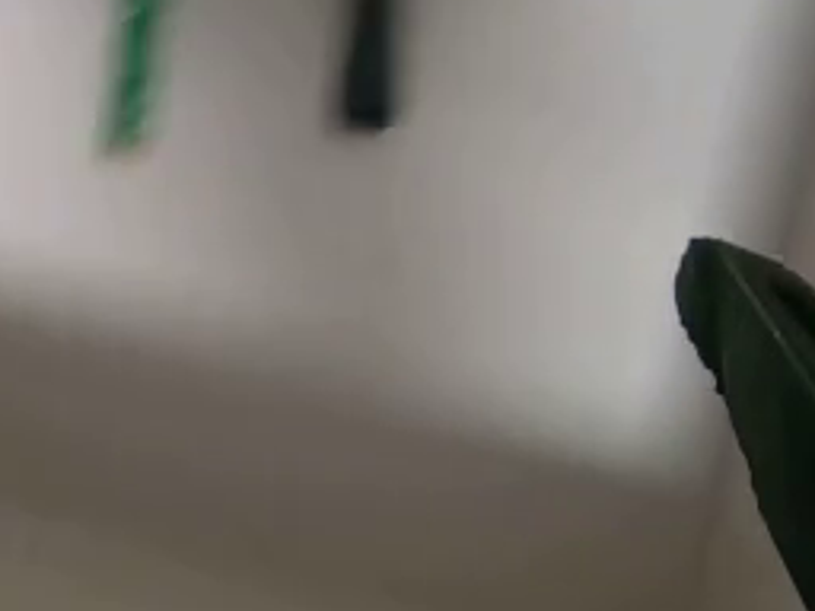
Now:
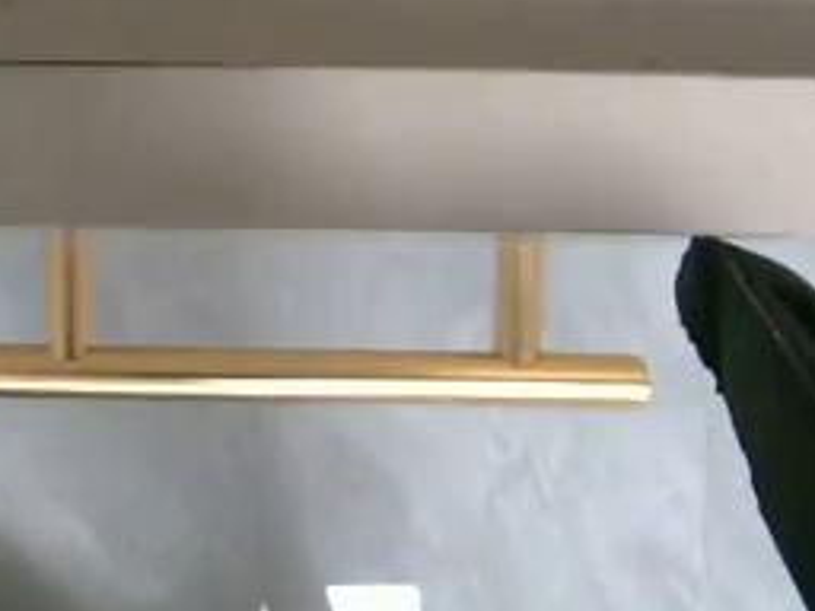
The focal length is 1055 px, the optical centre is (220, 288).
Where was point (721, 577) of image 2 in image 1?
hidden
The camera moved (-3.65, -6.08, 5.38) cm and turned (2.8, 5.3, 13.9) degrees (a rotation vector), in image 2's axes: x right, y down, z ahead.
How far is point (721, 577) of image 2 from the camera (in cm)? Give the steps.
Match in image 1: hidden, so can't triangulate
Estimated depth ≈ 67.9 cm
